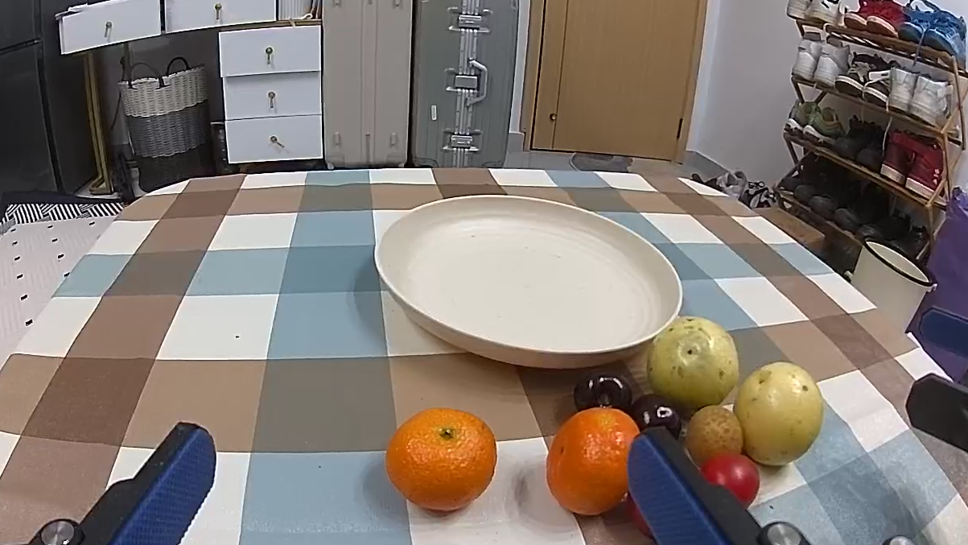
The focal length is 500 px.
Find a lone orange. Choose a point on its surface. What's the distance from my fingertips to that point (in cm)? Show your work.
Where the fingertips would meet: pixel (419, 415), depth ~ 13.1 cm
Lone orange: pixel (442, 460), depth ~ 16.6 cm
Ahead = object depth - fingertip depth = 16.6 - 13.1 = 3.5 cm
Right of the fingertips ~ 0.8 cm
Down from the fingertips ~ 2.6 cm
Distance = sqrt(ahead**2 + right**2 + down**2) = sqrt(3.5**2 + 0.8**2 + 2.6**2) = 4.4 cm
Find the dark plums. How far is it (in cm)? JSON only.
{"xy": [603, 392], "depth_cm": 21.3}
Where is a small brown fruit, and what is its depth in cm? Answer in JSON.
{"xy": [712, 431], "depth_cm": 18.3}
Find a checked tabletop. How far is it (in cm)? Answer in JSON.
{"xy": [272, 336], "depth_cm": 27.2}
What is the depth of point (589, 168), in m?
2.170
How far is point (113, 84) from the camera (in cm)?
166.0
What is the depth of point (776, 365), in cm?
18.6
